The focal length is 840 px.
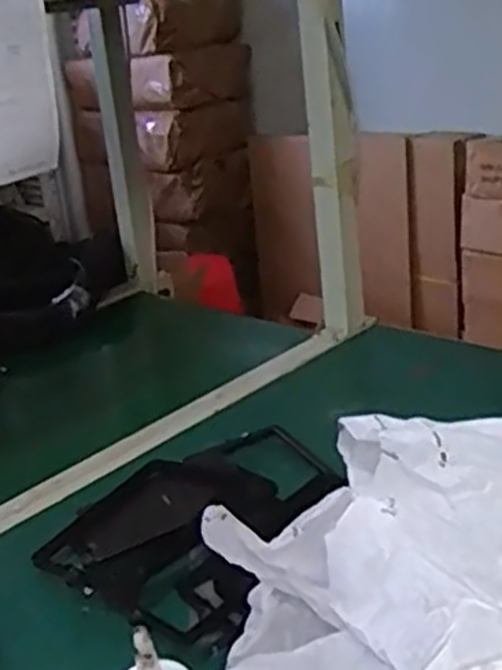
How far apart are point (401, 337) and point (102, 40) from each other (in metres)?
0.661

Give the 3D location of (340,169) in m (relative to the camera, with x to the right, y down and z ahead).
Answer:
(0.114, -0.211, 1.057)

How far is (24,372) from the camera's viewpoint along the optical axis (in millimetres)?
1293

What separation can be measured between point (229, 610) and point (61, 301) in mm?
784

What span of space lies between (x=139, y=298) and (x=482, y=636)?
112.8 cm

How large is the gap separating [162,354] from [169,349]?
0.017m

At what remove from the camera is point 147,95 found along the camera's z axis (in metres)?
2.518

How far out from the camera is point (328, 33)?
0.983 metres

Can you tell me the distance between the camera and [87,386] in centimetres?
141.3

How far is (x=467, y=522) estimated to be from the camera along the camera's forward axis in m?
0.459

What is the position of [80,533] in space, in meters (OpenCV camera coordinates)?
(-0.152, 0.175, 0.753)

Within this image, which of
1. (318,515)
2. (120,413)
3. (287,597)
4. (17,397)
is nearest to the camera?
(318,515)

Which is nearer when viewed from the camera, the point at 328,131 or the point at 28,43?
the point at 28,43

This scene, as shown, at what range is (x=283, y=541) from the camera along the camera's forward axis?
1.740 ft

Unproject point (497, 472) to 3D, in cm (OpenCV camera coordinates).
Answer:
(13.3, 7.4, 46.0)

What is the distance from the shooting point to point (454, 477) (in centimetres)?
46.7

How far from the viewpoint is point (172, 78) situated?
2518 millimetres

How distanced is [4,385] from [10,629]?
64.5cm

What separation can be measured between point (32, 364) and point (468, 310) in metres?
1.242

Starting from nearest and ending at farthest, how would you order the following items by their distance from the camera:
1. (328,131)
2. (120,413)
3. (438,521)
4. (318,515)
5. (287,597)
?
(438,521), (318,515), (287,597), (328,131), (120,413)

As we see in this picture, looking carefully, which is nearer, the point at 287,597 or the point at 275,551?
the point at 275,551

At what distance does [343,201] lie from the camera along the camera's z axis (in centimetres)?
108.4
